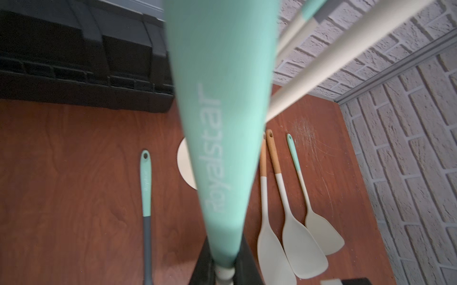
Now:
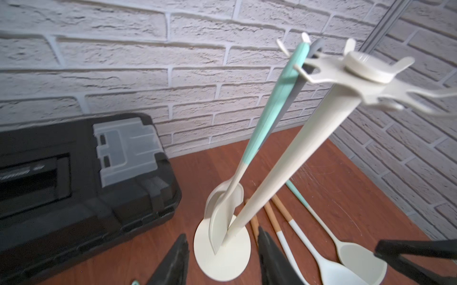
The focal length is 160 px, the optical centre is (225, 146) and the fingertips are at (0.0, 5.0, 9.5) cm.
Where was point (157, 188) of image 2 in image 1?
[162, 46]
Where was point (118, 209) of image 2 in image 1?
[111, 43]
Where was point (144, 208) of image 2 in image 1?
[141, 69]
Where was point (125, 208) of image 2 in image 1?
[119, 49]
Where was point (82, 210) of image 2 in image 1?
[63, 9]
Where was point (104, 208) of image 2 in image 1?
[93, 27]
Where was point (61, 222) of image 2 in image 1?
[33, 8]
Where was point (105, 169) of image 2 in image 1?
out of view
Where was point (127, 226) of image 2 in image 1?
[116, 79]
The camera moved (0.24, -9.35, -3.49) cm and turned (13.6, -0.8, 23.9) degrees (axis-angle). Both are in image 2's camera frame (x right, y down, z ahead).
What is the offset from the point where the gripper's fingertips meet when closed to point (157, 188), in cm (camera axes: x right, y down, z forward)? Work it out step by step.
Same point in image 1: (162, 46)
Lens distortion: small, but non-square pixels can throw off triangulation
Depth by eye ≈ 26.2 cm
Right of the camera ≈ -11.1 cm
Down from the camera ≈ 6.4 cm
From the fingertips = (right, down, depth) - fingertips = (-11.1, 6.4, 26.2) - (0.0, 5.0, 9.5) = (-11.1, 1.4, 16.7) cm
Would the fingertips close on that exact spot? no
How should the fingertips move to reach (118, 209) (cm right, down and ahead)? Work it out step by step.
Same point in image 1: (111, 43)
Lens distortion: small, but non-square pixels can throw off triangulation
Depth by eye ≈ 24.1 cm
Right of the camera ≈ -16.0 cm
Down from the camera ≈ 8.7 cm
From the fingertips = (right, down, depth) - fingertips = (-16.0, 8.7, 24.1) - (0.0, 5.0, 9.5) = (-16.0, 3.7, 14.6) cm
Would the fingertips close on that exact spot? no
